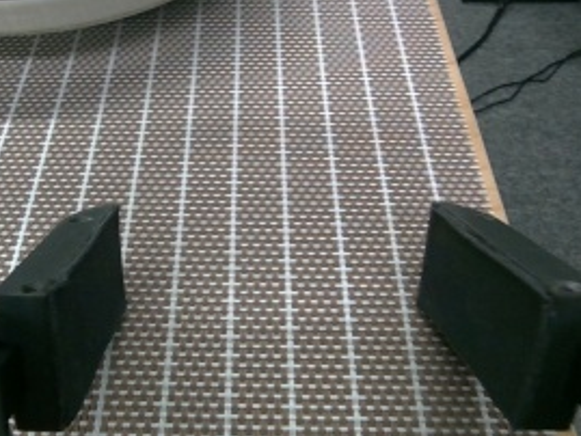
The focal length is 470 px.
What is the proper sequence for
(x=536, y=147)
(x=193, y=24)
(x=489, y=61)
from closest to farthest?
(x=193, y=24) < (x=536, y=147) < (x=489, y=61)

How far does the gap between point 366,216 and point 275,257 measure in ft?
0.084

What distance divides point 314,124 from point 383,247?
0.133 ft

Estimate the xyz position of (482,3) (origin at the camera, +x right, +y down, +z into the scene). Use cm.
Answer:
(48.3, -54.6, 123.8)

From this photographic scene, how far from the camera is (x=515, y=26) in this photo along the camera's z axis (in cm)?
120.2

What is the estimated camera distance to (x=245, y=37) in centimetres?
14.8

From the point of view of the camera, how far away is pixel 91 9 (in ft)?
0.372

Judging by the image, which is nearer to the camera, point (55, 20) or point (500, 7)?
point (55, 20)

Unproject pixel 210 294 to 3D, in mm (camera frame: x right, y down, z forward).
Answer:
(-18, 17, 105)

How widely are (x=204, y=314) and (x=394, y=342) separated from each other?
0.042 m

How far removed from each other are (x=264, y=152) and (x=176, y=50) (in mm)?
48

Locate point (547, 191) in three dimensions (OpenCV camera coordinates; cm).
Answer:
(49.1, -5.3, 96.7)

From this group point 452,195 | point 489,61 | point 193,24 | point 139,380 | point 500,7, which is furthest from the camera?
point 500,7

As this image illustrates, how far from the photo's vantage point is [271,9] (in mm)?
156

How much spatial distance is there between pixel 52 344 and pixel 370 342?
0.066m

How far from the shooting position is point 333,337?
0.104 meters

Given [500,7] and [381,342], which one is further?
[500,7]

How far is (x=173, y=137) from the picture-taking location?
126 mm

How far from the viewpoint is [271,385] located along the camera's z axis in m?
0.098

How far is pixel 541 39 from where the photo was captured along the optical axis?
3.886 ft

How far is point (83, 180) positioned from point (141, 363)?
0.050 m

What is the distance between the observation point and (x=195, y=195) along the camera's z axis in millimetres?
118
